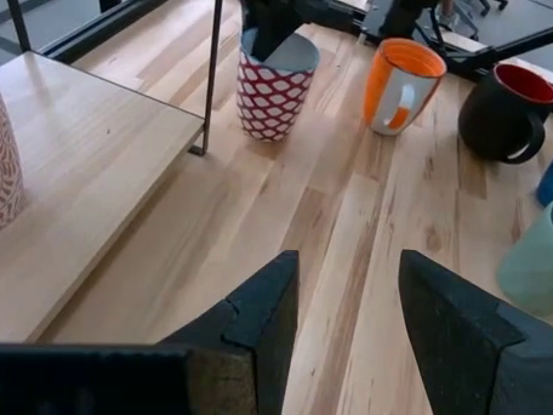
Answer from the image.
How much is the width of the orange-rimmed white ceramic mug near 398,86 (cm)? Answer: 7.7 centimetres
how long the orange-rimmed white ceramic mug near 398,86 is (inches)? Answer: 4.8 inches
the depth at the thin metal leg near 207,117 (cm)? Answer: 38.9 centimetres
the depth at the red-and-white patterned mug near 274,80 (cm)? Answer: 39.2 centimetres
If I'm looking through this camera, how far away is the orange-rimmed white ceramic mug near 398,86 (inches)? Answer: 18.0 inches
